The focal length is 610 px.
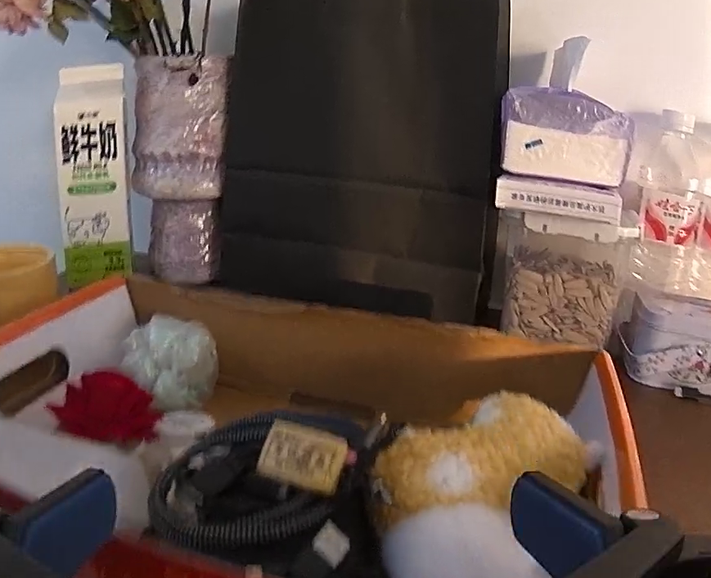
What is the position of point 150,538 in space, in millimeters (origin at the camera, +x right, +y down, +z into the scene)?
(-84, 103, 227)

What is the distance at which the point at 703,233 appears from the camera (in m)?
0.50

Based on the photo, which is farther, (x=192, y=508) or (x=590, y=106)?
(x=590, y=106)

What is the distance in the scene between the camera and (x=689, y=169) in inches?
20.00

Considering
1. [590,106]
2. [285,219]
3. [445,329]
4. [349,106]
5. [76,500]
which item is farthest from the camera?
[285,219]

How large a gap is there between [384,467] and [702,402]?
0.33m

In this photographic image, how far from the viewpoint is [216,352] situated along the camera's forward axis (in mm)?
405

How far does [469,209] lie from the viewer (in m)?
0.50

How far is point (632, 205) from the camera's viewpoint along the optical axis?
0.53 m

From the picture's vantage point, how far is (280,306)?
1.261 ft

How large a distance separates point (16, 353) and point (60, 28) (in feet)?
1.30

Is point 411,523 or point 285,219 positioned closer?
point 411,523

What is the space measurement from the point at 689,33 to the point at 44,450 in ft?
2.03

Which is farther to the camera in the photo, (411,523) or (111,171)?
(111,171)

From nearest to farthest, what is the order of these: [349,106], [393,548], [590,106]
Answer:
[393,548] → [590,106] → [349,106]

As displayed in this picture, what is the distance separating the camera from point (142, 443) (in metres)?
0.28

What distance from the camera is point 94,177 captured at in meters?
0.57

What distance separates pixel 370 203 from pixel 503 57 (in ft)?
0.57

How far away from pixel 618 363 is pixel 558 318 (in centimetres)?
7.3

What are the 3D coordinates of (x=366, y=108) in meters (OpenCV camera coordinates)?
(0.011, -0.158, 0.519)

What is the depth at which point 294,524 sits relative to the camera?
22.1cm

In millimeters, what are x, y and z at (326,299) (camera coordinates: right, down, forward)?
(-27, 10, 571)

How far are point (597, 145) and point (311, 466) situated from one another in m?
0.34
